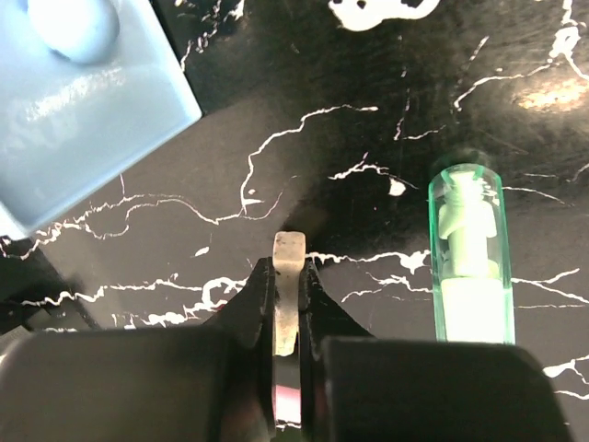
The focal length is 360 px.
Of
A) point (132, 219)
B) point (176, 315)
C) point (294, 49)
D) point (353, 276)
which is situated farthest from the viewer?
point (176, 315)

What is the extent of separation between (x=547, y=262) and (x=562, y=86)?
58mm

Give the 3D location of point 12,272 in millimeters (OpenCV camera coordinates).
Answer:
(-194, 33, 242)

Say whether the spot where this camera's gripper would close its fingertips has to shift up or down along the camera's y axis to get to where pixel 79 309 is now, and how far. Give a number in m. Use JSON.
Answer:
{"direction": "down", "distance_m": 0.038}

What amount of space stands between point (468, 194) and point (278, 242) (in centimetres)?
6.8

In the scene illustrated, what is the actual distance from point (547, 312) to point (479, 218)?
53 mm

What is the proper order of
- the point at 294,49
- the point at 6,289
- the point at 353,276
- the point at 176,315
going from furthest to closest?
the point at 6,289 → the point at 176,315 → the point at 353,276 → the point at 294,49

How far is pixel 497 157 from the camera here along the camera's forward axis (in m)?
0.11

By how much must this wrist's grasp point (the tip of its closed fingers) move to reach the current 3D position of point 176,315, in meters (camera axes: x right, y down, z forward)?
(-0.067, 0.033, 0.056)

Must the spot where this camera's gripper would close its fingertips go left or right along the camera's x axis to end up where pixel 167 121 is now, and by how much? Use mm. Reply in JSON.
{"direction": "left", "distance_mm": 40}

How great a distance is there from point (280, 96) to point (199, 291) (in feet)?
0.37

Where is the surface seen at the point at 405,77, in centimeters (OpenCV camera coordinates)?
(3.2, -4.3, 10.5)

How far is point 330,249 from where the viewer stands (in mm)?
146

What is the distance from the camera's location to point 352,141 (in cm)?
12.0

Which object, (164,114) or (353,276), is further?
(353,276)

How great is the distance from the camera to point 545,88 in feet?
0.31

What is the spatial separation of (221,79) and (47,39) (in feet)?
0.17

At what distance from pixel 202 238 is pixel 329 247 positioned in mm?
60

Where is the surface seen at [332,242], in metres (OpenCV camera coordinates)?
(0.015, 0.007, 0.144)

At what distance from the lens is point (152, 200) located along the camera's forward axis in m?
0.16

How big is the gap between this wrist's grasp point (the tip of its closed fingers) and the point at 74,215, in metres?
0.12

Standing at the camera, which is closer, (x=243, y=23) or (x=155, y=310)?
(x=243, y=23)

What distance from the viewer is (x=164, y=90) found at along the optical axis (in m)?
0.12

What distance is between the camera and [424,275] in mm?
138

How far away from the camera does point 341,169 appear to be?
0.13 metres

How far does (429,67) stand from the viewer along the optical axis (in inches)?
3.99
